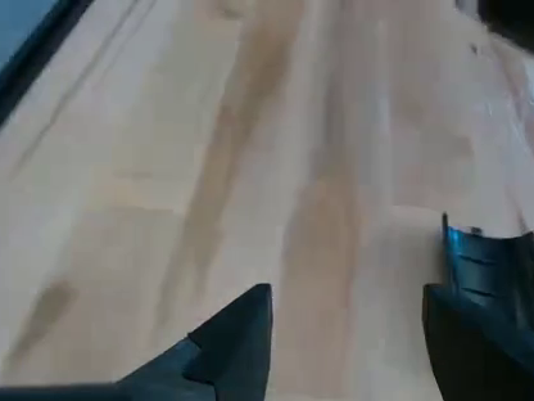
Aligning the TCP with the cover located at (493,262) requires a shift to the right.
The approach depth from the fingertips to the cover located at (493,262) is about 2.5 inches.
